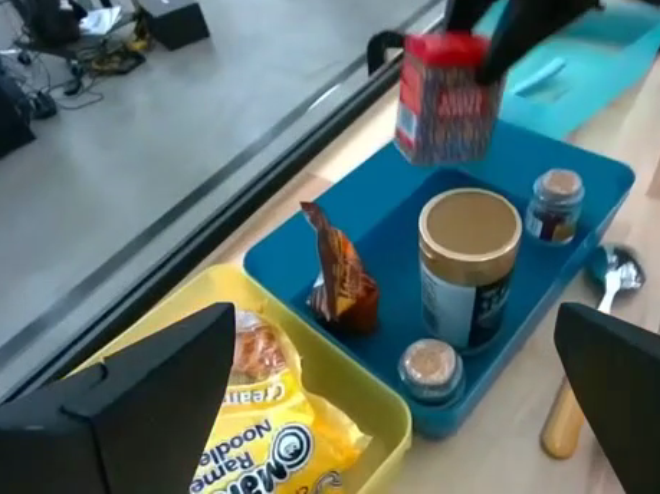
So how far away from us is the tan-lidded can at column 469, row 256 in this picture? (Unit: cm) Digits only.
26
Would you say the tan-lidded can at column 469, row 256 is left or right of the gripper?
right
